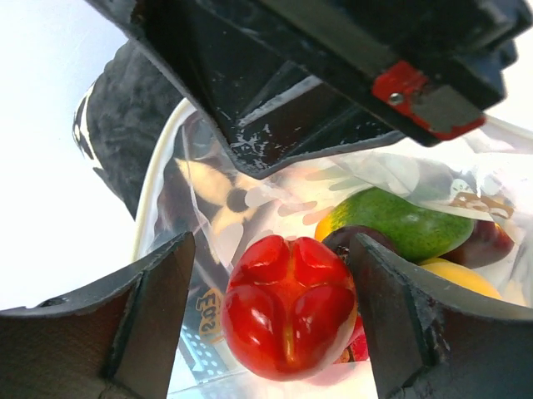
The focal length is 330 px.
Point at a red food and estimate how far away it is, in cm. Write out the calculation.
Location: (289, 313)
Edge pixels: (274, 379), (304, 237)
Apparent size = √((304 − 274)² + (379 − 237)²) = 145 px
True size ≈ 5.8 cm
Depth = focal length × true size / apparent size = 330 × 5.8 / 145 = 13.2 cm
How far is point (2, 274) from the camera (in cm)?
57.6
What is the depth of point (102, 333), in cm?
7.1
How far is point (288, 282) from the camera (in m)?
0.138
